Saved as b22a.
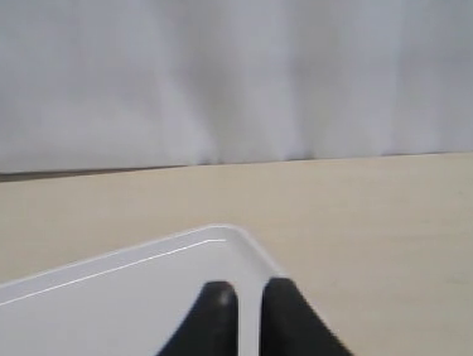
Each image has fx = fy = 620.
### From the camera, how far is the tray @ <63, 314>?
17.7 in

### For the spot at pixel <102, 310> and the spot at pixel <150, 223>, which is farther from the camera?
the spot at pixel <150, 223>

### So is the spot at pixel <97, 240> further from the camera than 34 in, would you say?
no

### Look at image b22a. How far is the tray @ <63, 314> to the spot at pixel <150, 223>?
5.4 in

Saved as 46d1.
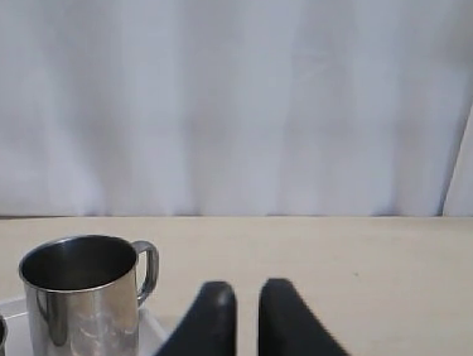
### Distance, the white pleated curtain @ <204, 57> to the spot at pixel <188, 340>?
23.1 in

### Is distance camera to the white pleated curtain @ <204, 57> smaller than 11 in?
no

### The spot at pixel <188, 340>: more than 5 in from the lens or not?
no

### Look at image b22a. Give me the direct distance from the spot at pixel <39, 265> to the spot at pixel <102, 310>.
3.7 in

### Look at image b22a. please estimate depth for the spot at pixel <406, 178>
23.6 in

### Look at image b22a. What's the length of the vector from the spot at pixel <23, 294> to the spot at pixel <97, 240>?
3.4 in

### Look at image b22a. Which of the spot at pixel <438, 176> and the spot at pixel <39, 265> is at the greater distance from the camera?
the spot at pixel <438, 176>

